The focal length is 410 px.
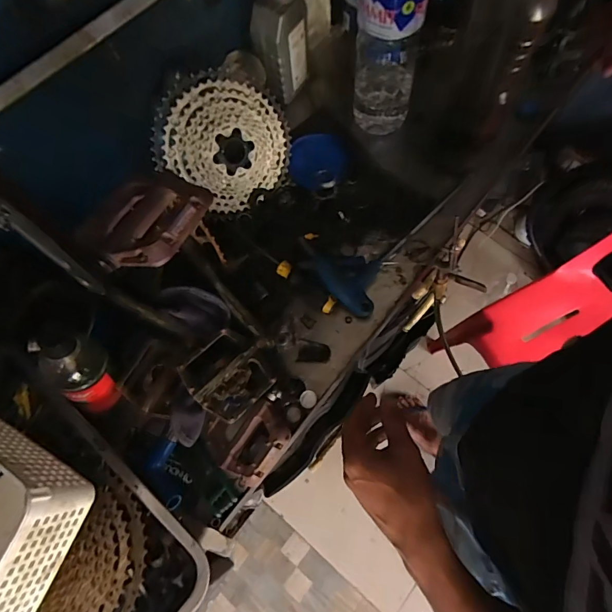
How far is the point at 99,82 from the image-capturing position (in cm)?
50.0

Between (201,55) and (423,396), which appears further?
(423,396)

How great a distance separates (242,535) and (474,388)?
0.962 m

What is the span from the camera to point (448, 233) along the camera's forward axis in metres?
0.613

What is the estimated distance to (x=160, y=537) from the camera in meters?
0.451

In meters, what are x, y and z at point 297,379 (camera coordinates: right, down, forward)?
(-0.011, 0.099, 0.562)

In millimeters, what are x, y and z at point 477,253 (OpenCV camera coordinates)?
(588, -181, 1384)

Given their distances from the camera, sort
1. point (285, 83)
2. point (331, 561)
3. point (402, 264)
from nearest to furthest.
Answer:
point (402, 264), point (285, 83), point (331, 561)

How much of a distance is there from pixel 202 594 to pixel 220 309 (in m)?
0.303

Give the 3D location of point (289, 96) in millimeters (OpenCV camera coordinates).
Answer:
(-27, -354, 689)

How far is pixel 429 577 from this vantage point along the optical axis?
1.114 feet

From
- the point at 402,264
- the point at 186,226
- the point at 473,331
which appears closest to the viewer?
the point at 186,226

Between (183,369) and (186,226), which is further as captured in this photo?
(183,369)

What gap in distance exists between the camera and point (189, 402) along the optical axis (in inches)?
19.73

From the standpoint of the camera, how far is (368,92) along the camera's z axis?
0.663m

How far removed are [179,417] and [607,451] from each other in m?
0.414

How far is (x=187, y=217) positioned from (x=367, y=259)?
0.325 metres

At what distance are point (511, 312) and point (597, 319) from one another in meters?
0.223

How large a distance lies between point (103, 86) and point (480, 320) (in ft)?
2.965

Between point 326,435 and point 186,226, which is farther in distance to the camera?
point 326,435

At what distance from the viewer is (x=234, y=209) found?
2.056ft

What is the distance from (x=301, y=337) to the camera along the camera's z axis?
584 millimetres

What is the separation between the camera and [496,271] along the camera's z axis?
1410mm
